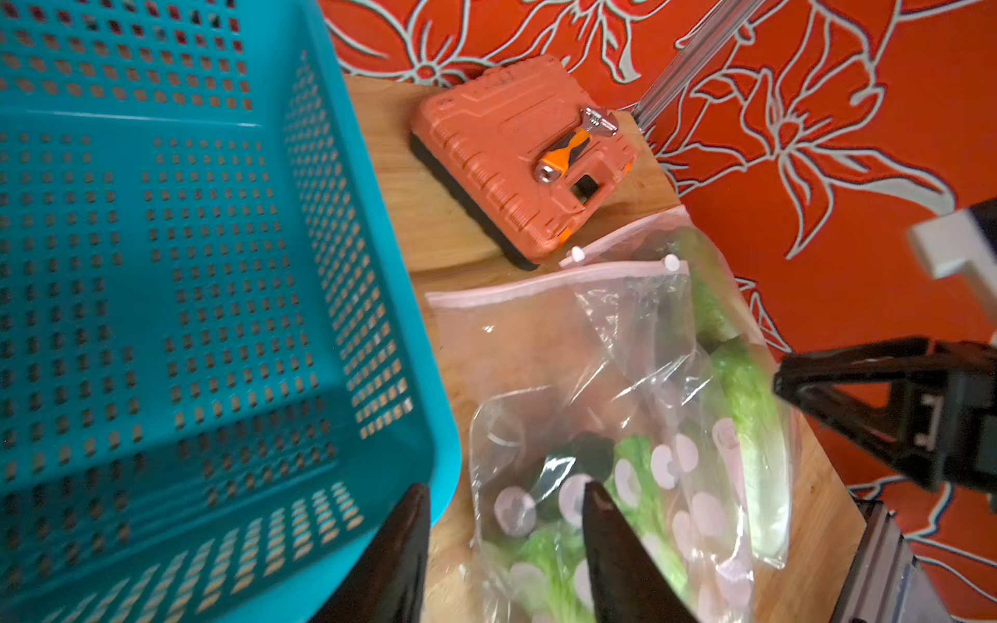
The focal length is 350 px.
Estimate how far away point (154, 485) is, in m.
0.192
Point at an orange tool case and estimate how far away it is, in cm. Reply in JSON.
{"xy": [486, 128], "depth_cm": 35.7}
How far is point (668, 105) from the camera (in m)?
0.671
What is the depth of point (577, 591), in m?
0.236
